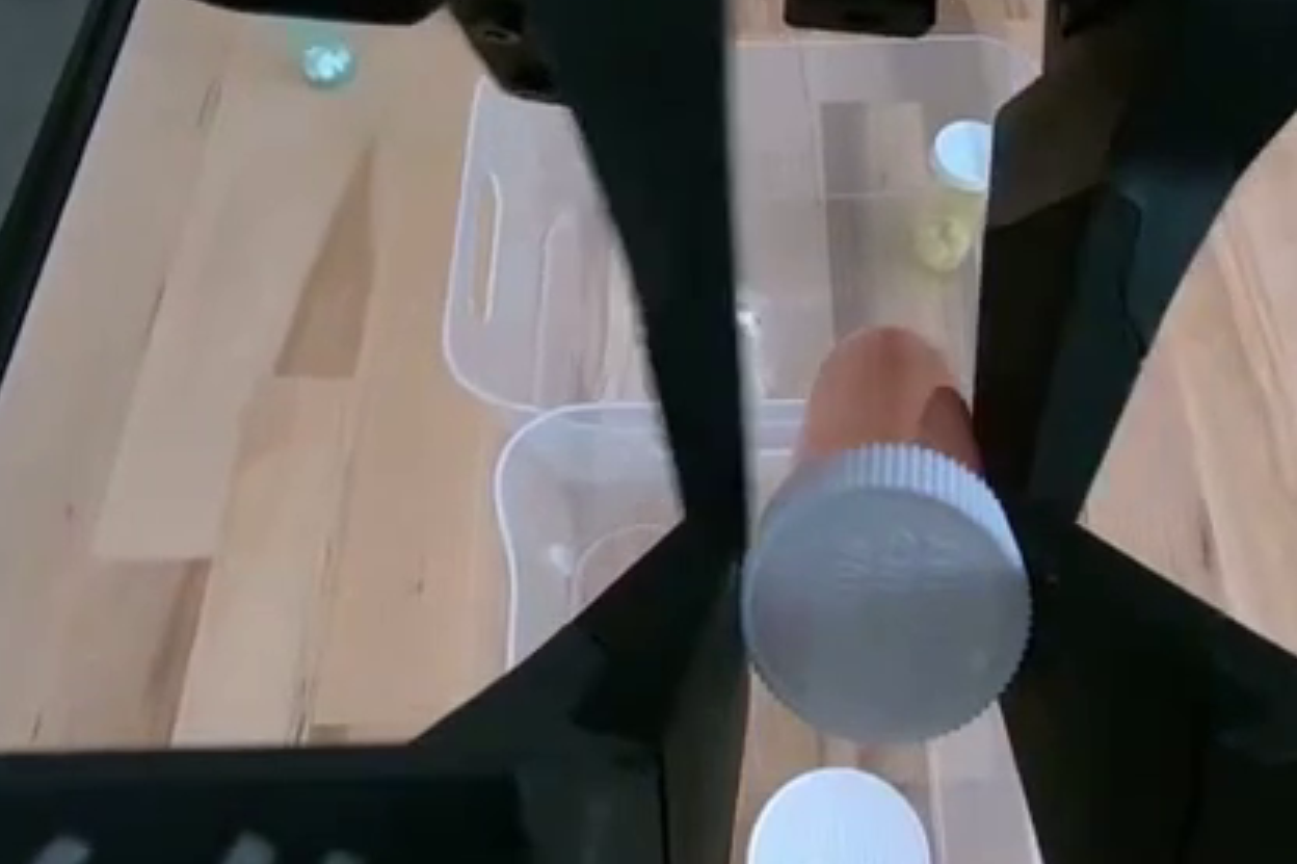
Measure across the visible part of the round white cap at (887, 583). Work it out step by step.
True size ~ 2.8 cm
Opposite edges: (887, 444), (887, 740)
Apparent size = 740 - 444 = 296 px
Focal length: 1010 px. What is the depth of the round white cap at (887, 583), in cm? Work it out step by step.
Distance from the camera = focal length * true size / apparent size = 1010 * 2.8 / 296 = 9.6 cm
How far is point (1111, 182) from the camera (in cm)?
10.9
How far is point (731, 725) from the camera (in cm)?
8.6
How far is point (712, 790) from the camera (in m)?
0.078
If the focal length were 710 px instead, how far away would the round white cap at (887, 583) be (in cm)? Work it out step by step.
Distance from the camera = focal length * true size / apparent size = 710 * 2.8 / 296 = 6.7 cm
